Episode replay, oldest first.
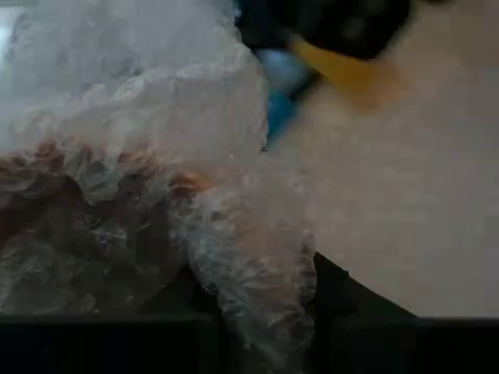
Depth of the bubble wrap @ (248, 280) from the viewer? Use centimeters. 6.3cm
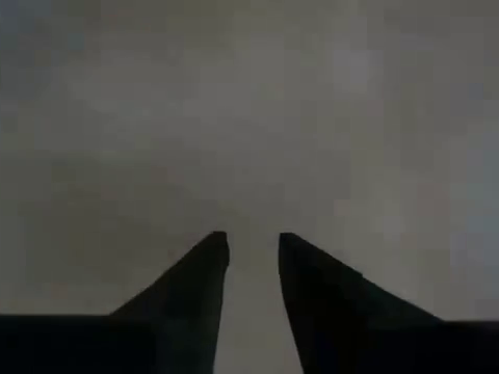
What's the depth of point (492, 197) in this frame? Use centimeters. 17.6cm
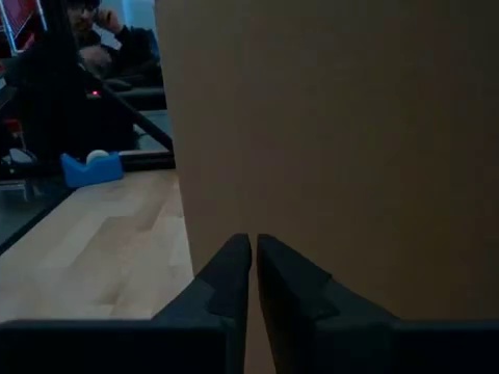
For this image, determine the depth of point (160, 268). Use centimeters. 41.3cm
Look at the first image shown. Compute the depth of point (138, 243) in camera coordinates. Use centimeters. 8.5cm
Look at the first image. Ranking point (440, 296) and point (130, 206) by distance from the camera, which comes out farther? point (440, 296)
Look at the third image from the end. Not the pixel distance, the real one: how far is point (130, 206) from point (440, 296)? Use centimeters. 23.6cm
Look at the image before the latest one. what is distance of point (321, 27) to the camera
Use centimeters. 14.4cm
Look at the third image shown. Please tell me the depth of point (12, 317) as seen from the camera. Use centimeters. 33.7cm
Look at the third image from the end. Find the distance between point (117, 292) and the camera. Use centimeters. 9.0cm
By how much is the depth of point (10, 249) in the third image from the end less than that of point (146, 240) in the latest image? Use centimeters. 39.6cm
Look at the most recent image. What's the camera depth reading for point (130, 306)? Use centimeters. 34.8cm
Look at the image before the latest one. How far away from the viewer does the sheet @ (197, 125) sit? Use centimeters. 12.8cm
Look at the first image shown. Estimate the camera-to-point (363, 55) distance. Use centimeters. 23.3cm
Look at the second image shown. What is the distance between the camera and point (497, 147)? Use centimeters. 17.6cm
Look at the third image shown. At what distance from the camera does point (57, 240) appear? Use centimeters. 49.8cm
